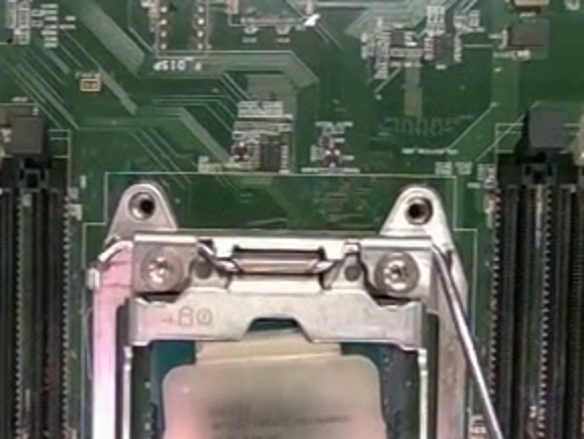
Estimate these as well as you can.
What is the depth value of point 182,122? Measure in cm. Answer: 16.4 centimeters
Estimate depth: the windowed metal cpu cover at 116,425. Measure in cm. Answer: 16.2 centimeters
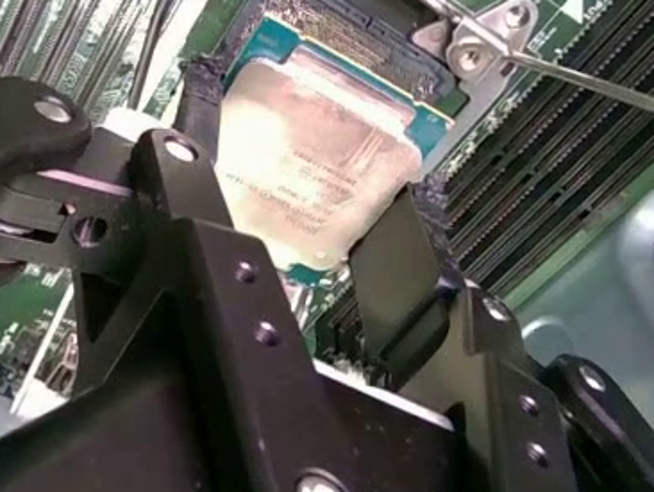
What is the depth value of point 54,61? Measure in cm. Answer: 15.9 centimeters
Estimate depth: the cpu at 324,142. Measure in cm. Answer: 14.3 centimeters
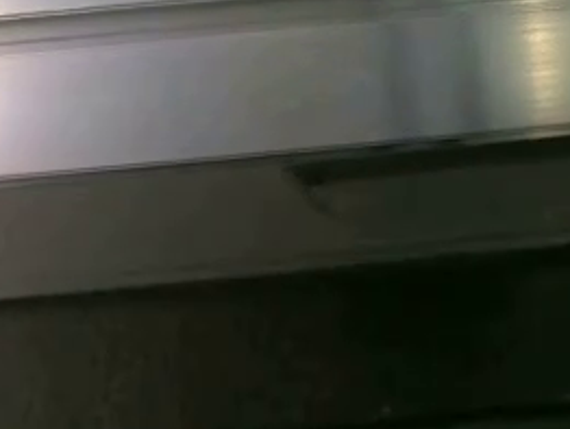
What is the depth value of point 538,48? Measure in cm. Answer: 22.9 centimeters
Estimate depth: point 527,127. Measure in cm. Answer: 23.1 centimeters
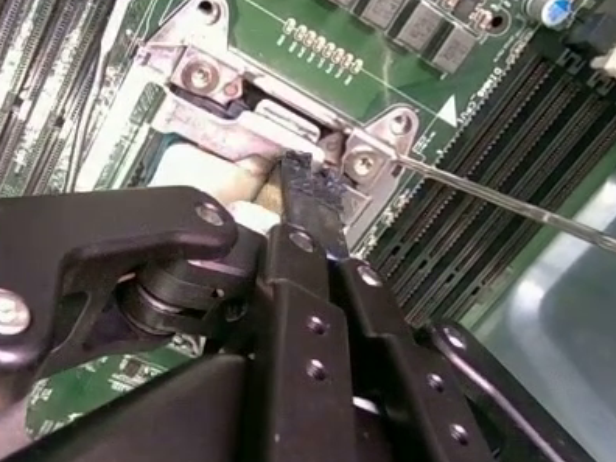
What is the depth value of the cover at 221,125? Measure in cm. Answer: 14.4 centimeters
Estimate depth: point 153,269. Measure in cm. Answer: 10.5 centimeters
